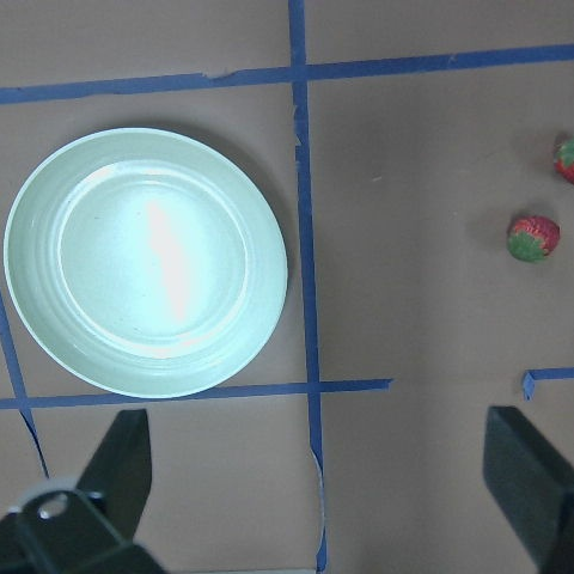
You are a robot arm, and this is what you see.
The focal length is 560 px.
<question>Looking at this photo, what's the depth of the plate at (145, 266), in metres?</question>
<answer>0.407 metres</answer>
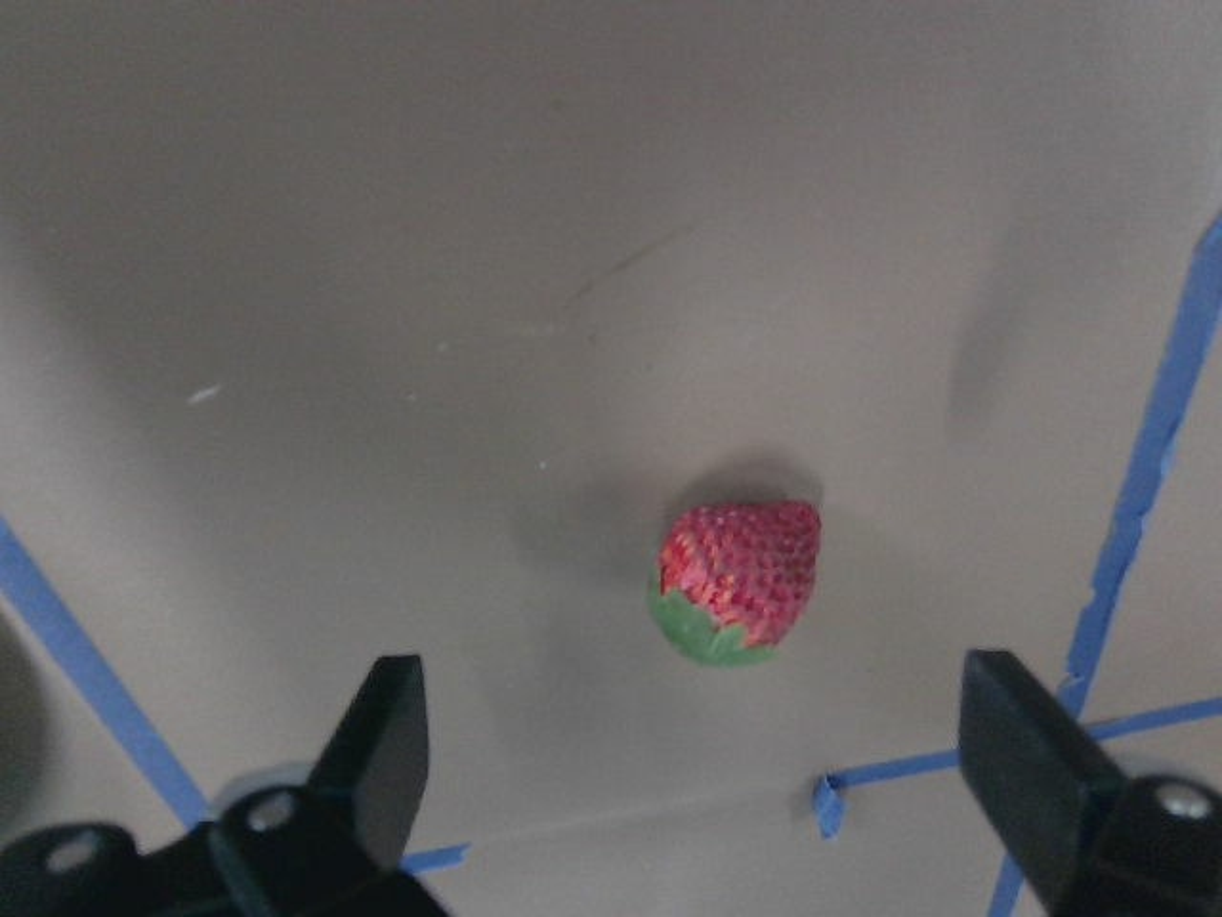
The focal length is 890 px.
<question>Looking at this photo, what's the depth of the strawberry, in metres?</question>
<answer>0.171 metres</answer>
